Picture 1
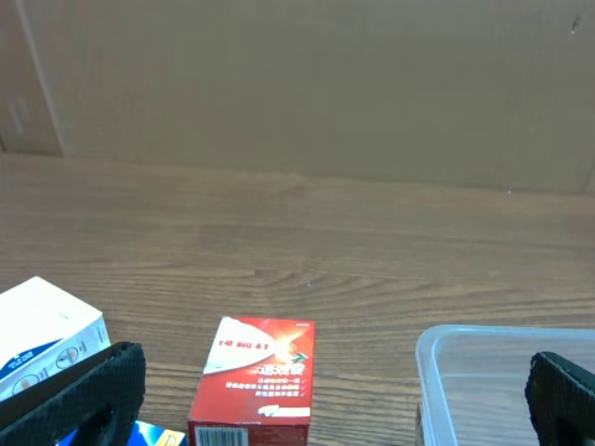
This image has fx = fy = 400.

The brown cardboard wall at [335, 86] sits 552 millimeters from the camera.
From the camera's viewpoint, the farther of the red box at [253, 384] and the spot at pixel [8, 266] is the spot at pixel [8, 266].
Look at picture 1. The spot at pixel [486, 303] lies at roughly 369 millimeters from the camera.
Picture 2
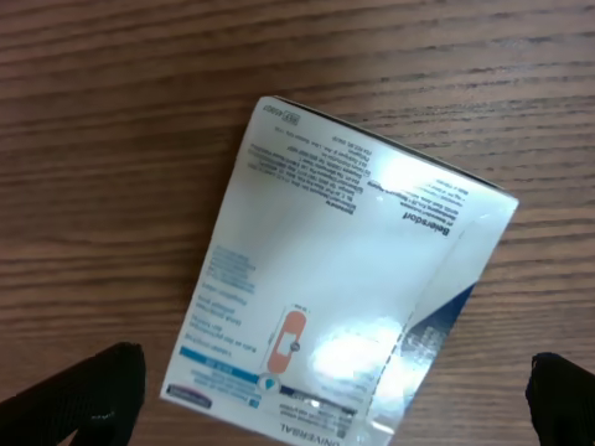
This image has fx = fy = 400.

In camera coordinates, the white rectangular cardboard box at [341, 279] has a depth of 122 millimeters.
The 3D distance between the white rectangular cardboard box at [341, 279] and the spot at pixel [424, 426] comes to 98 millimeters.
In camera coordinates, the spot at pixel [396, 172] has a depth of 113 millimeters.
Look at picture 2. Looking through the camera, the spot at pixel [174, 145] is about 159 millimeters away.
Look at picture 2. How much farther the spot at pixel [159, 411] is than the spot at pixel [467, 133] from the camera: 50 millimeters.
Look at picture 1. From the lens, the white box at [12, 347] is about 275 millimeters away.
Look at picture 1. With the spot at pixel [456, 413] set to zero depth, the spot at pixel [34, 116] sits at 352 millimeters.
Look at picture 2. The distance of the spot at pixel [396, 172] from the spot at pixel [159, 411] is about 156 millimeters.
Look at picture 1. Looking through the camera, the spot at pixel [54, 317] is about 299 millimeters away.
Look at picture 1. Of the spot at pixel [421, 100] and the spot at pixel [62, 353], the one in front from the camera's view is the spot at pixel [62, 353].
